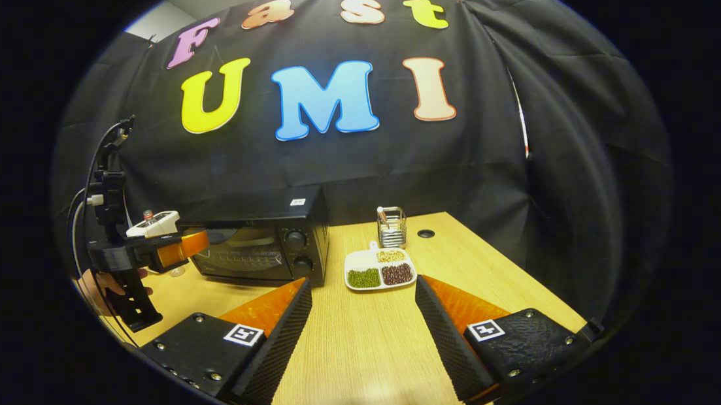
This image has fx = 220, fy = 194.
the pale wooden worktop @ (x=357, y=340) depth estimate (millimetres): 261
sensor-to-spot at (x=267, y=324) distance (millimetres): 83
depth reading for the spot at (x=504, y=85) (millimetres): 579
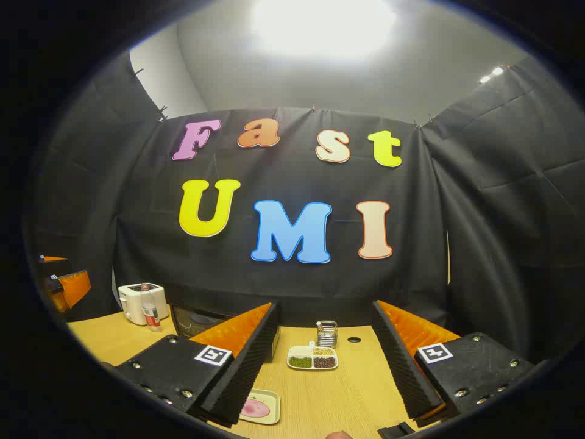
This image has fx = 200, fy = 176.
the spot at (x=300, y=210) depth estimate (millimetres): 829
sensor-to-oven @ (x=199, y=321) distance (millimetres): 448
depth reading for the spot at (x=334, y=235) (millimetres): 794
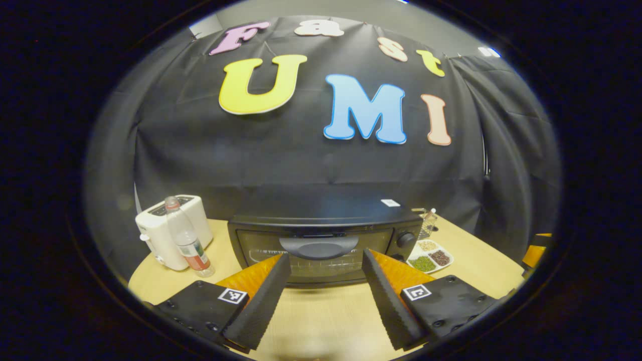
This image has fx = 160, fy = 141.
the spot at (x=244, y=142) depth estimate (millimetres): 538
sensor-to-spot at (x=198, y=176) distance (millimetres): 523
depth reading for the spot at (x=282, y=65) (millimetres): 486
